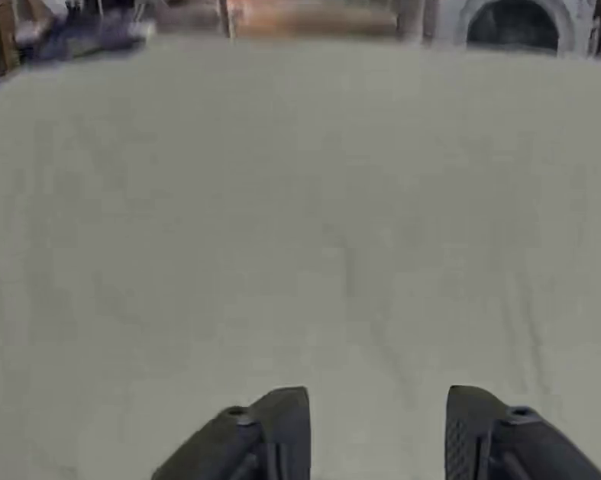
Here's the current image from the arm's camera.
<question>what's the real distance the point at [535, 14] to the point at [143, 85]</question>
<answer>Approximately 52.2in.</answer>
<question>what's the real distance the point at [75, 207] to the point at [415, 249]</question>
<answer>Approximately 14.1in.</answer>
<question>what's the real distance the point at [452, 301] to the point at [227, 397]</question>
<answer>Approximately 7.3in.</answer>
